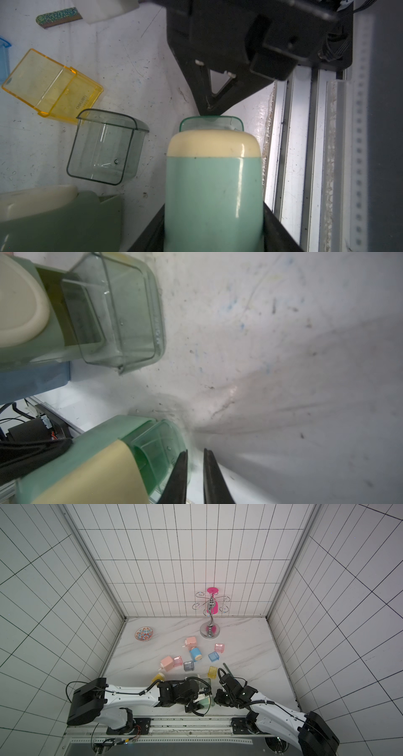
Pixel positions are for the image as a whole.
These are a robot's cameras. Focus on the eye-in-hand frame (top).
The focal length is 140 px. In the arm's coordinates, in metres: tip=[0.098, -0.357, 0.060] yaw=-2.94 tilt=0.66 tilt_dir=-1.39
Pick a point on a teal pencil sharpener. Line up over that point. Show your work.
Teal pencil sharpener: pixel (213, 185)
Spot straight below the gripper: (209, 206)
Offset right in the image ≈ 0.002 m
Offset up in the image ≈ 0.018 m
Image right, in the arm's axes = (cos(yaw), sin(yaw)) = (cos(-2.94), sin(-2.94)) = (-0.980, -0.200)
Image up, in the arm's axes = (-sin(yaw), cos(yaw)) = (0.200, -0.980)
Move = offset right × image right + offset up × image up = 0.002 × (-0.980, -0.200) + 0.018 × (0.200, -0.980) = (0.002, -0.018) m
New position = tip + move = (0.098, -0.357) + (0.002, -0.018) = (0.100, -0.375) m
Length of the move = √(0.002² + (-0.018)²) = 0.018 m
Already lined up (within 0.02 m)? 0.018 < 0.02, so yes
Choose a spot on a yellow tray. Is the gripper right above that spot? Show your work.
Yellow tray: pixel (50, 85)
Spot straight below the gripper: (209, 206)
Offset right in the image ≈ -0.174 m
Offset up in the image ≈ 0.103 m
Image right, in the arm's axes = (cos(yaw), sin(yaw)) = (cos(-2.94), sin(-2.94)) = (-0.980, -0.200)
Image up, in the arm's axes = (-sin(yaw), cos(yaw)) = (0.200, -0.980)
Move = offset right × image right + offset up × image up = -0.174 × (-0.980, -0.200) + 0.103 × (0.200, -0.980) = (0.191, -0.066) m
New position = tip + move = (0.098, -0.357) + (0.191, -0.066) = (0.289, -0.423) m
Length of the move = √(0.191² + (-0.066)²) = 0.202 m
Lined up (within 0.02 m)? 0.202 ≥ 0.02, so no
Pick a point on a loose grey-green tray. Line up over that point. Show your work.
Loose grey-green tray: pixel (104, 148)
Spot straight below the gripper: (209, 206)
Offset right in the image ≈ -0.108 m
Offset up in the image ≈ 0.038 m
Image right, in the arm's axes = (cos(yaw), sin(yaw)) = (cos(-2.94), sin(-2.94)) = (-0.980, -0.200)
Image up, in the arm's axes = (-sin(yaw), cos(yaw)) = (0.200, -0.980)
Move = offset right × image right + offset up × image up = -0.108 × (-0.980, -0.200) + 0.038 × (0.200, -0.980) = (0.113, -0.016) m
New position = tip + move = (0.098, -0.357) + (0.113, -0.016) = (0.211, -0.373) m
Length of the move = √(0.113² + (-0.016)²) = 0.114 m
Already lined up (within 0.02 m)? 0.114 ≥ 0.02, so no
